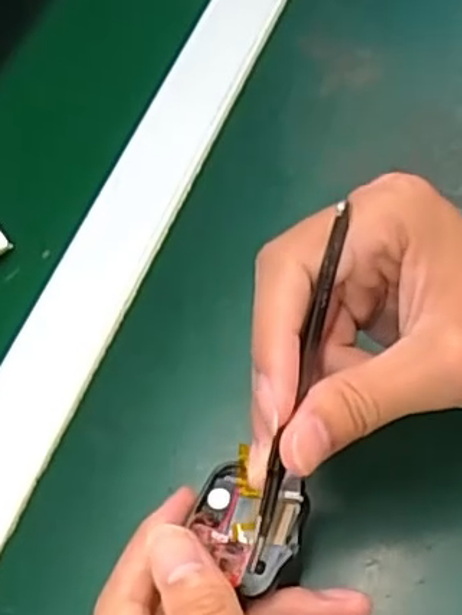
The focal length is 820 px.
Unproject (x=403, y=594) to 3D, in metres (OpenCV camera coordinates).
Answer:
(0.066, 0.109, 0.300)

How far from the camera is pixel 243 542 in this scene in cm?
25.3

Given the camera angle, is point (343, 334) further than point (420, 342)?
Yes

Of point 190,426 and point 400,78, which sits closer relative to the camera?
point 190,426

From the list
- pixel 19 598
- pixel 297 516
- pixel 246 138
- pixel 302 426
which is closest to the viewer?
pixel 302 426

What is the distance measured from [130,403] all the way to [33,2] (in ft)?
4.160

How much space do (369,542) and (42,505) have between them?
0.132 metres

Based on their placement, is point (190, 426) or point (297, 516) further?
point (190, 426)

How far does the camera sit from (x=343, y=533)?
1.033 feet

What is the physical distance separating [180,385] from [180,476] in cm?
4.1

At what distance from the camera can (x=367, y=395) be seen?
0.251m

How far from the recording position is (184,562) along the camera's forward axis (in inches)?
9.70

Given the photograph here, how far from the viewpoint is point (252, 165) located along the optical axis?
1.361 ft

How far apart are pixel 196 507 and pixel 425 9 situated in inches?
13.21

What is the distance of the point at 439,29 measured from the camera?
0.467 m

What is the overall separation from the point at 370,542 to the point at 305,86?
0.248 m

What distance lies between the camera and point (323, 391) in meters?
0.254

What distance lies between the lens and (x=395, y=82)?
445 mm

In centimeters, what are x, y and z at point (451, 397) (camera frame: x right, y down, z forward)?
(7.0, 2.8, 25.4)

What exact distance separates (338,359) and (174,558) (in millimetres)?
86

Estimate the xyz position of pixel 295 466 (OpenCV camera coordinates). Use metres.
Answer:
(0.020, 0.048, 0.244)

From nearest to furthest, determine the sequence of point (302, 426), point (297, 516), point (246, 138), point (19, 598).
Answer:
point (302, 426) < point (297, 516) < point (19, 598) < point (246, 138)

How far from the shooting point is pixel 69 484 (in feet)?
1.101
